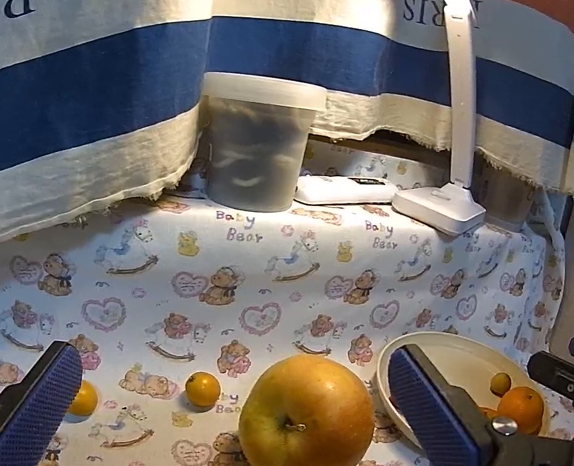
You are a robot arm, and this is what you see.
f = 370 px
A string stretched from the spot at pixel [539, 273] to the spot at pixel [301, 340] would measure 390 millimeters.
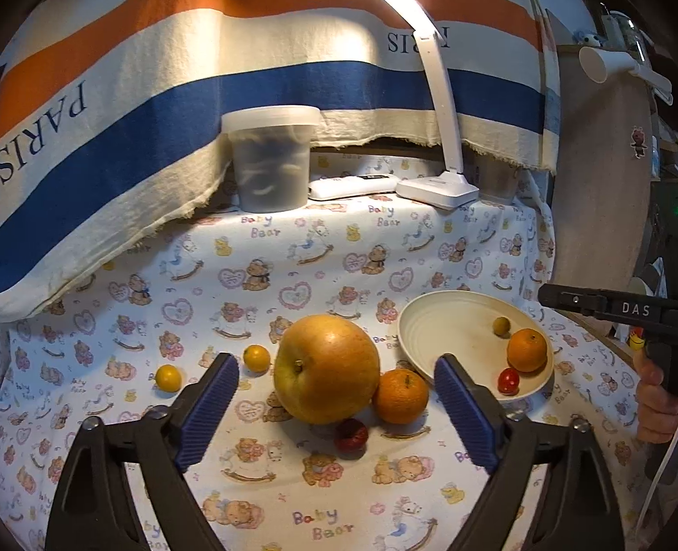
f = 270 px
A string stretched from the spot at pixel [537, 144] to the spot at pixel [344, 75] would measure 274 millimeters.
